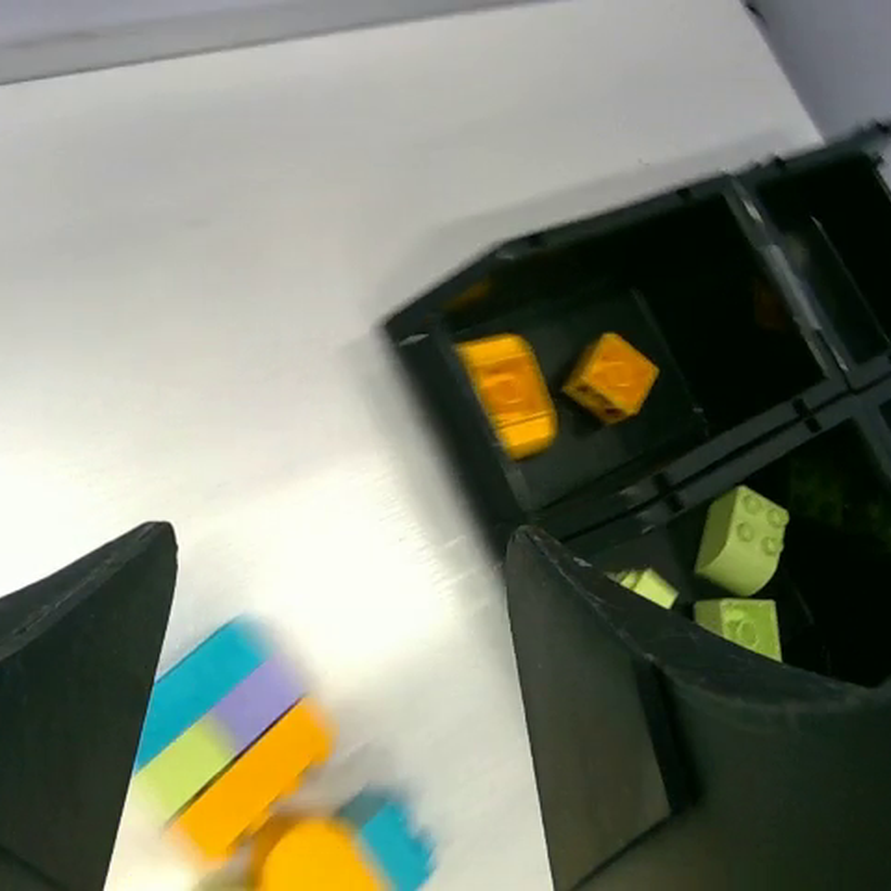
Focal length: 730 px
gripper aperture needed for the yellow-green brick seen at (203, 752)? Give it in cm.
2 cm
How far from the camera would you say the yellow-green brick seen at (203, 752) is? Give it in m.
0.26 m
